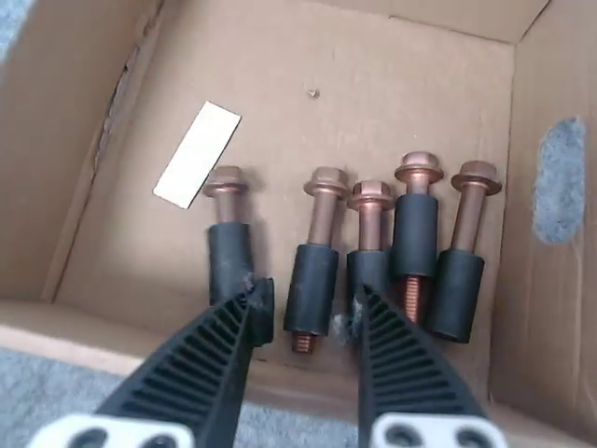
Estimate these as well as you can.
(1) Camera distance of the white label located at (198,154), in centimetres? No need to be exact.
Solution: 19
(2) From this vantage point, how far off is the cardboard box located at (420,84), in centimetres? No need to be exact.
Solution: 21
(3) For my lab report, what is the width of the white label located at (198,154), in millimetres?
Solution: 19
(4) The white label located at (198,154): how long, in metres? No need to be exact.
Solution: 0.05
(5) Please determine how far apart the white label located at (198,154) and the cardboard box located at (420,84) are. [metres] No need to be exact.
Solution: 0.11
